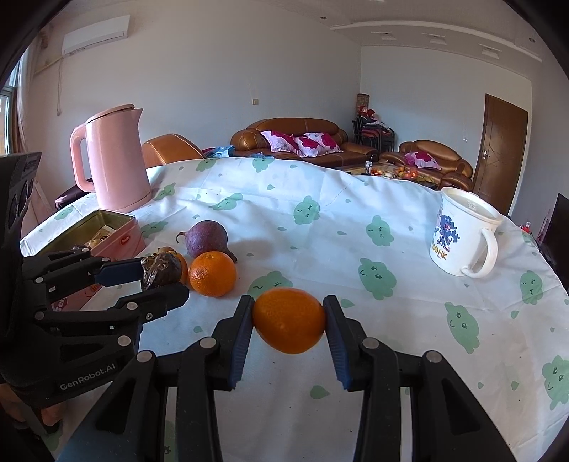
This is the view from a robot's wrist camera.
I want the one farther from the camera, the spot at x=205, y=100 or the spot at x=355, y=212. The spot at x=205, y=100
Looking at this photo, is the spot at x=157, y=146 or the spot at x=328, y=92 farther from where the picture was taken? The spot at x=328, y=92
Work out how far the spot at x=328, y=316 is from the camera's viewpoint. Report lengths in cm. ~10.3 cm
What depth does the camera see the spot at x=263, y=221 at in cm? ~32.7 cm
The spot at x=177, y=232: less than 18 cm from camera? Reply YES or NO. NO
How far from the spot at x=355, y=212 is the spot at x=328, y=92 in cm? ~384.8 cm
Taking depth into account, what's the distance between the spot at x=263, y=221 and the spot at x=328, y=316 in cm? ~24.1 cm
